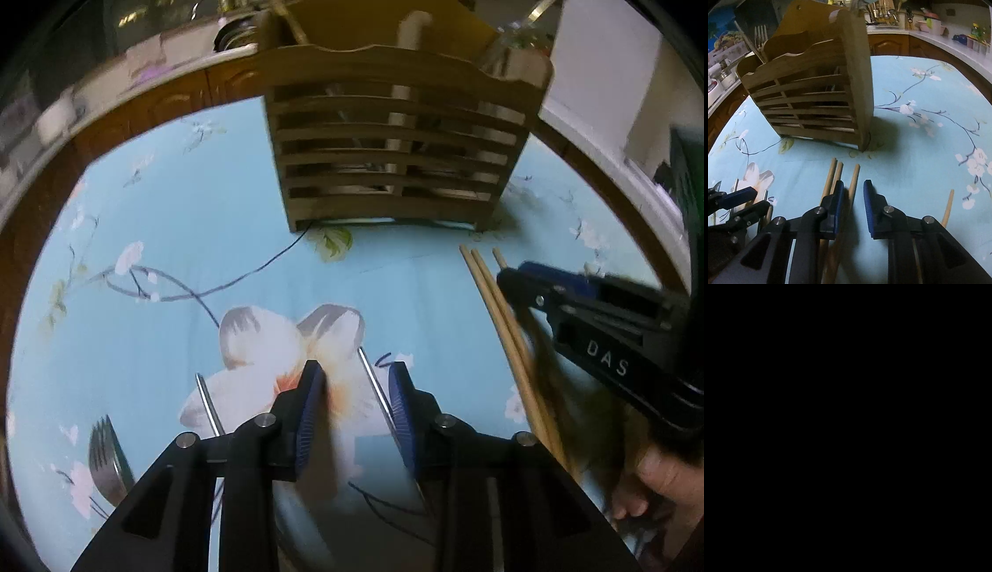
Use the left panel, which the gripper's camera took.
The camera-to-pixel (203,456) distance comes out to 6.2 centimetres.
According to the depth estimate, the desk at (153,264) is 15.5 centimetres from the camera.
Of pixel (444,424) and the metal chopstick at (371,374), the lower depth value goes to pixel (444,424).
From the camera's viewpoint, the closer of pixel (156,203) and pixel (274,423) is pixel (274,423).
